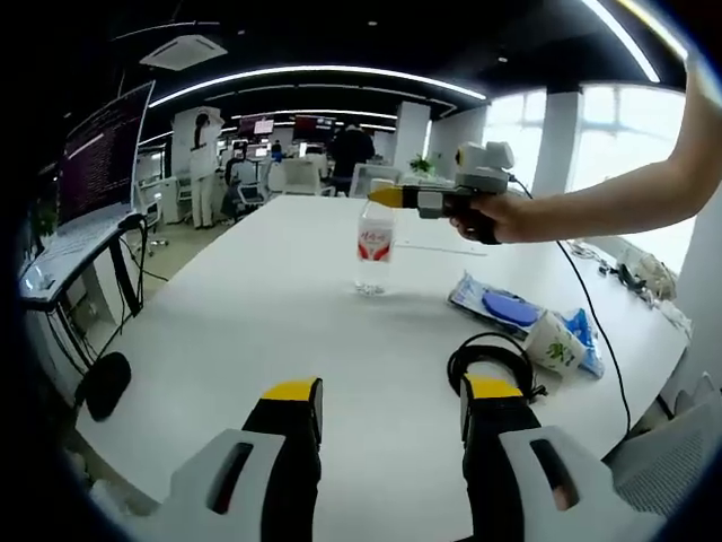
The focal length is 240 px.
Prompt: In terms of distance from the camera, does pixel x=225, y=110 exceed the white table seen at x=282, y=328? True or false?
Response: True

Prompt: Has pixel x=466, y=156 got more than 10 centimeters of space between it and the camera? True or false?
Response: True

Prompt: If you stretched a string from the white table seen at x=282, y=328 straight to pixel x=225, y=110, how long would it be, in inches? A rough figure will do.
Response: 260 inches

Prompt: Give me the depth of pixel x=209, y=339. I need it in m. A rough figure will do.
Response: The depth is 0.23 meters.

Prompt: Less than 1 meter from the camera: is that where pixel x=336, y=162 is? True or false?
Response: False

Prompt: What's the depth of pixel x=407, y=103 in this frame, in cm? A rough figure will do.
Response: Roughly 460 centimeters from the viewpoint.

